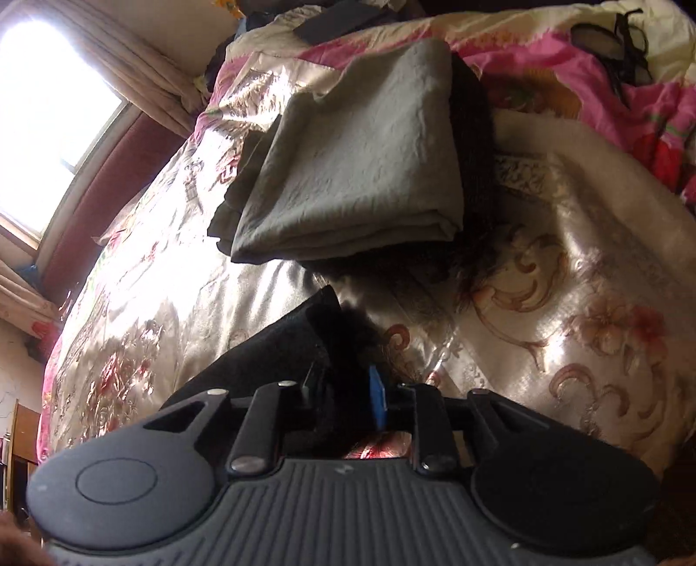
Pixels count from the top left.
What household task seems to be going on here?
Folding or sorting cloth items
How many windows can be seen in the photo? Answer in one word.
One
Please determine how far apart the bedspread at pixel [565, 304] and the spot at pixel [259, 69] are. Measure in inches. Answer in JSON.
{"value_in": 28.7}
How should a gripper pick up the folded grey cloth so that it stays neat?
Grip all its layers together and lift it gently so it doesn't unfold.
